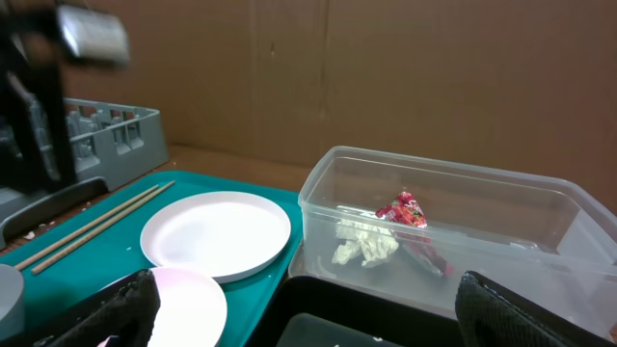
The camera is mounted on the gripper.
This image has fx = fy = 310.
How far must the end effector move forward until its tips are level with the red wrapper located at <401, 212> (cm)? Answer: 29.3 cm.
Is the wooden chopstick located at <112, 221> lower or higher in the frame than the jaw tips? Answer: Higher.
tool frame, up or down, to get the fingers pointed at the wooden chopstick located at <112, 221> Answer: Down.
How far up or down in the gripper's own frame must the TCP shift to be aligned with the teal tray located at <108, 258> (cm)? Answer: Down: 17.4 cm.
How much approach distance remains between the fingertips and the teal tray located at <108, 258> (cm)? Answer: 21.8 cm.
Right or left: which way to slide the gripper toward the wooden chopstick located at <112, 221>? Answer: Left.
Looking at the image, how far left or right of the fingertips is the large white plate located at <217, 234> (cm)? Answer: Left: 12.0 cm.
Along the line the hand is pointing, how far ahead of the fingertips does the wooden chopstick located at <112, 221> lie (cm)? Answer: 28.6 cm.
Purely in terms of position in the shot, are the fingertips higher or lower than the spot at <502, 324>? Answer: Higher.
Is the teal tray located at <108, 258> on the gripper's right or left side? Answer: Left.
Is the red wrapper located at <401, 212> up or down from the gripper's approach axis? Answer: Down.
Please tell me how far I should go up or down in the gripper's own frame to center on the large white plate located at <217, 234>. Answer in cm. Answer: Down: 17.8 cm.
